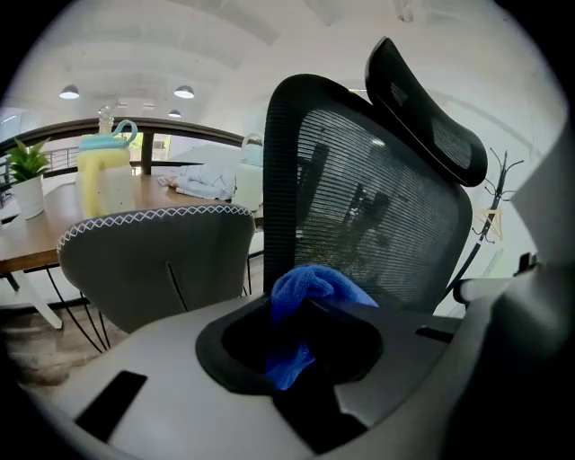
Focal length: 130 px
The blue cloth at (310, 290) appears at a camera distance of 9.0 cm.
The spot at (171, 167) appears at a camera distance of 58.8 cm.
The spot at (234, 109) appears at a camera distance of 274.4 cm.
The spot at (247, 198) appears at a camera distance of 37.9 cm.
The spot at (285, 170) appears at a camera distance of 12.1 cm.
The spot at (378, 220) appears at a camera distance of 16.0 cm.
